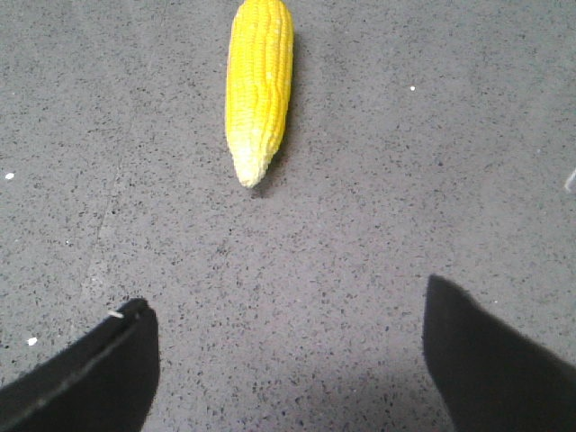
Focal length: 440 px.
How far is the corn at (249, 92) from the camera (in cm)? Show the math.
Physical span ~ 4.7 cm
Edge pixels: (225, 91), (289, 95)
Apparent span = sqrt((289 - 225)**2 + (95 - 91)**2) = 64 px
Depth = focal length * physical span / apparent span = 440 * 4.7 / 64 = 32.3 cm
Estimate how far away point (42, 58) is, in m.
0.40
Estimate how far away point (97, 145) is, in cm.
34.3
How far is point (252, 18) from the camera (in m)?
0.35
